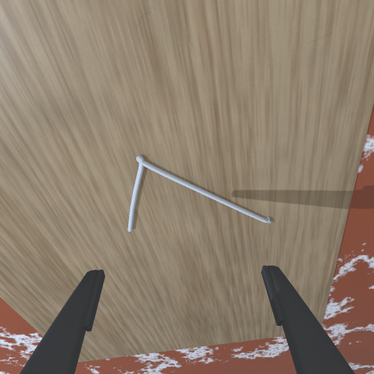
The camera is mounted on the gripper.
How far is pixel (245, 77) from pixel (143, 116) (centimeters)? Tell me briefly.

My estimate is 6.5 cm.

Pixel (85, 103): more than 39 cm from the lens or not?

No

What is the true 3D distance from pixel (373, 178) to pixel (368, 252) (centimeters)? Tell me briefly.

Looks like 9.3 cm.

